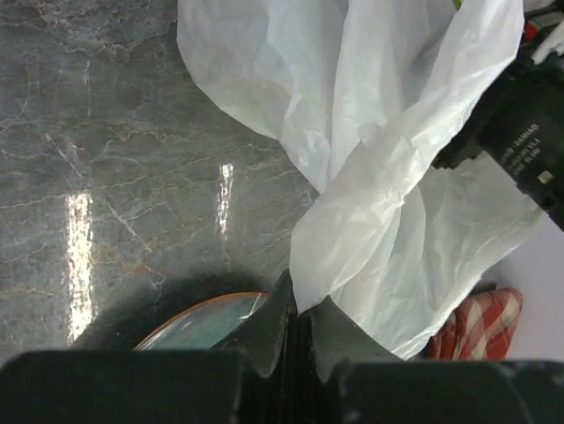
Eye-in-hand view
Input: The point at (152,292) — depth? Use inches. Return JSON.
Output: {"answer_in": 11.2}
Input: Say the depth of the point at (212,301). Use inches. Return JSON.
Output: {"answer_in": 11.2}
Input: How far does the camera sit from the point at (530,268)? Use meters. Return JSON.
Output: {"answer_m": 0.689}
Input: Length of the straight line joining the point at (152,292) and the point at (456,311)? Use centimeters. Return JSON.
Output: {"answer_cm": 42.8}
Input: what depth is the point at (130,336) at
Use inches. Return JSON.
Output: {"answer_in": 11.0}
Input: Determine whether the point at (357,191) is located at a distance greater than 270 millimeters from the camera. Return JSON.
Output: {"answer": false}
